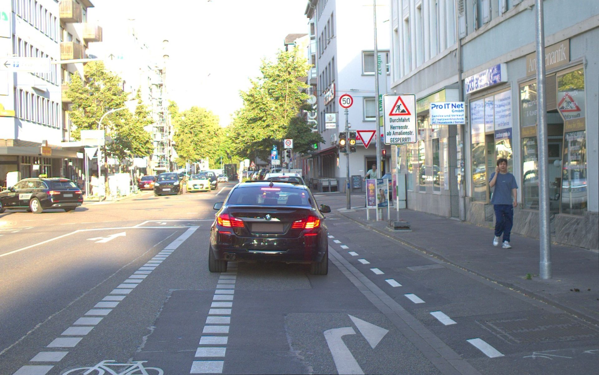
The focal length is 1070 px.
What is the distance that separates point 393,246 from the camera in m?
23.2

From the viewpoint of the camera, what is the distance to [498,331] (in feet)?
34.3

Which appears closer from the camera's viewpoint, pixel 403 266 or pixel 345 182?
pixel 403 266

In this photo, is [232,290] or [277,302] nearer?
[277,302]

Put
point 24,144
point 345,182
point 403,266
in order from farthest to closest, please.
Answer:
point 345,182 > point 24,144 > point 403,266

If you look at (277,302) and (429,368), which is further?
(277,302)

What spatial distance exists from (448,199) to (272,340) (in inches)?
941

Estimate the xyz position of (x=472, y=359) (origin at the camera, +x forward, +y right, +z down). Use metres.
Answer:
(9.30, 1.52, 1.52)

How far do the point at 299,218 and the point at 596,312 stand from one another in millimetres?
5794

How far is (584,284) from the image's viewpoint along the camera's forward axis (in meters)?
13.4

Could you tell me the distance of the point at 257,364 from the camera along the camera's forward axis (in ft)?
29.3

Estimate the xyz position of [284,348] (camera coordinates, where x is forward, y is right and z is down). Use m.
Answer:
(9.71, -0.11, 1.49)

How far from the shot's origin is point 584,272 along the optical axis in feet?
51.6

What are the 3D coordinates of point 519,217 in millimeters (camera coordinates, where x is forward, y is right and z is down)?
(19949, 4153, 628)

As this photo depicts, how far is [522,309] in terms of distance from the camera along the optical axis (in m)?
11.9

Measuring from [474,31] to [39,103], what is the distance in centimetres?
4374

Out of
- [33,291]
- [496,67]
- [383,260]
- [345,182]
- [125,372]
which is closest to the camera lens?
[125,372]

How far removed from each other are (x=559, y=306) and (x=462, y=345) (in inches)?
94.2

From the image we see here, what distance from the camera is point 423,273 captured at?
665 inches

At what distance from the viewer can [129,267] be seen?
1856 cm

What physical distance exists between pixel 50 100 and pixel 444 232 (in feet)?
161

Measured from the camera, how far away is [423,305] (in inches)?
514

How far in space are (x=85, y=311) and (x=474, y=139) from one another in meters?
18.7
